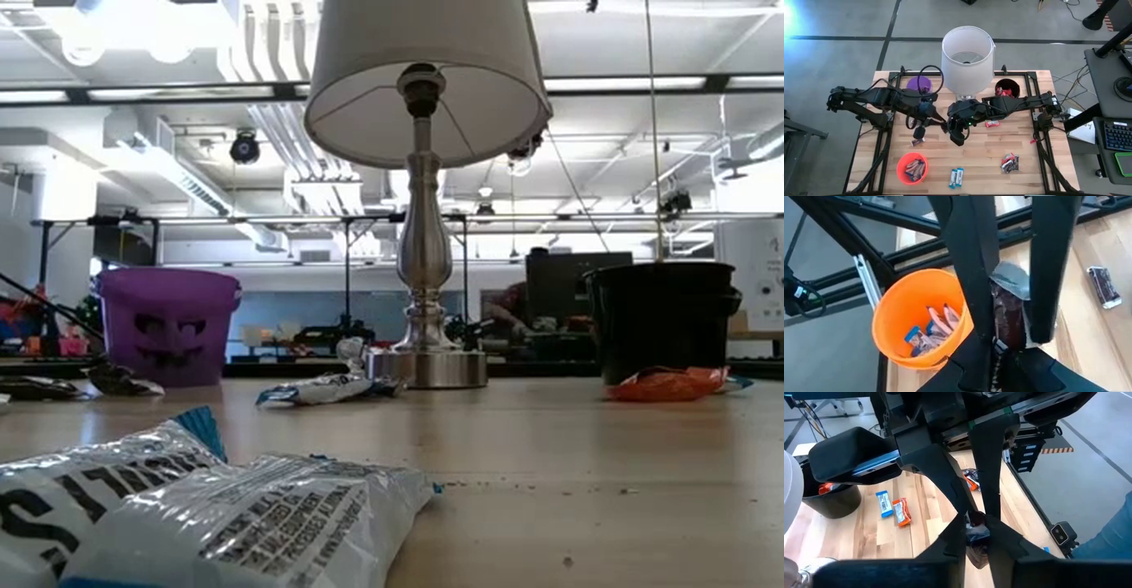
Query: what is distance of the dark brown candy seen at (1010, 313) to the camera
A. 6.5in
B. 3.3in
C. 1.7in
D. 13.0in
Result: B. 3.3in
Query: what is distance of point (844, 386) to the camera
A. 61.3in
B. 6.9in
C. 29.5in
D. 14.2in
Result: A. 61.3in
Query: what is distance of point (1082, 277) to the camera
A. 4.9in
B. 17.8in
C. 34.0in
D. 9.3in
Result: B. 17.8in
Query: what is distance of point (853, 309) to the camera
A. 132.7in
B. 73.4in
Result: B. 73.4in
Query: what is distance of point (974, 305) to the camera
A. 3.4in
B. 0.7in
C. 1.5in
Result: A. 3.4in
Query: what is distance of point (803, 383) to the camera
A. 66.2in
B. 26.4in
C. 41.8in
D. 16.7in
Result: A. 66.2in
